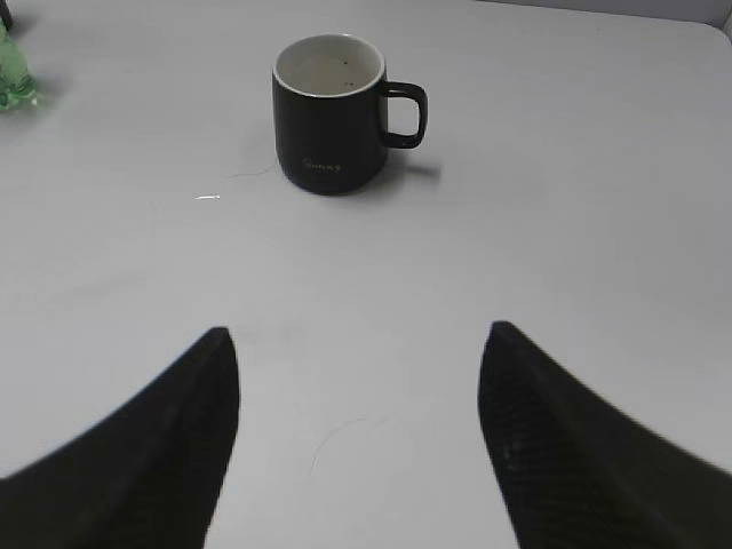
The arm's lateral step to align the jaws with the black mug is 1.7 cm to the left.
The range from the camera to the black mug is 37.0 cm.
